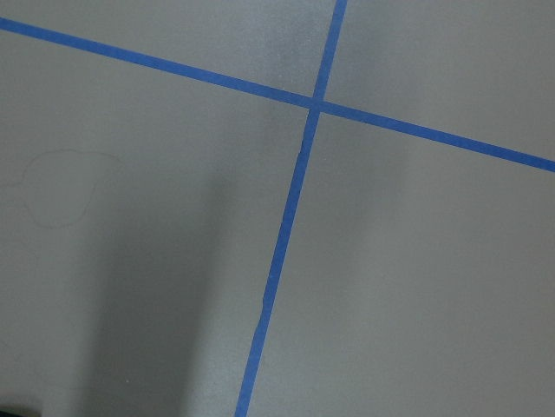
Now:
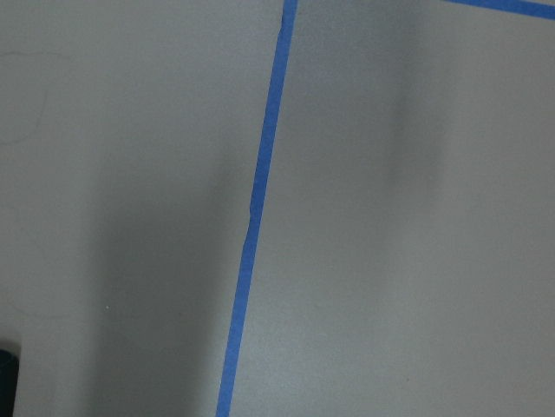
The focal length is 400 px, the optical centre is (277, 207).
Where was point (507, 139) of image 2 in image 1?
[478, 256]
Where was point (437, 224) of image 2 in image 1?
[420, 323]
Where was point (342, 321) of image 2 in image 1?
[336, 405]
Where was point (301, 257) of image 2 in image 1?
[303, 345]
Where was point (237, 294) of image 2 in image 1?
[245, 376]
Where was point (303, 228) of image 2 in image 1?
[307, 320]
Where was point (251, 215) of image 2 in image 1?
[263, 306]
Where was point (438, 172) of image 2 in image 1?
[422, 279]
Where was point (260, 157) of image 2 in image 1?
[275, 256]
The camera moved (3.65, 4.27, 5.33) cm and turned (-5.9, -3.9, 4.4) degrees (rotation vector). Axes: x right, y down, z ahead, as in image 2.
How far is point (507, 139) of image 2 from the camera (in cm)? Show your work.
In image 1: (478, 256)
Lens distortion: small
Without the rotation = (478, 256) rotated by (5.9, 3.9, -4.4) degrees = (514, 199)
Parallax in y = 199 - 139 = 60 px
Pixels from centre = 199 - 207 = -8 px
Depth = (focal length × move down - pixels from centre × move ahead) / parallax = (400 × 4.27 - (-8) × 5.33) / 60 = (1708 - (-42.64)) / 60 = 1750.64 / 60 = 29.2 cm
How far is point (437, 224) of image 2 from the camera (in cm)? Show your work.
In image 1: (420, 323)
Lens distortion: small
Without the rotation = (420, 323) rotated by (5.9, 3.9, -4.4) degrees = (455, 270)
Parallax in y = 270 - 224 = 46 px
Pixels from centre = 270 - 207 = 63 px
Depth = (focal length × move down - pixels from centre × move ahead) / parallax = (400 × 4.27 - 63 × 5.33) / 46 = (1708 - 335.79) / 46 = 1372.21 / 46 = 29.8 cm
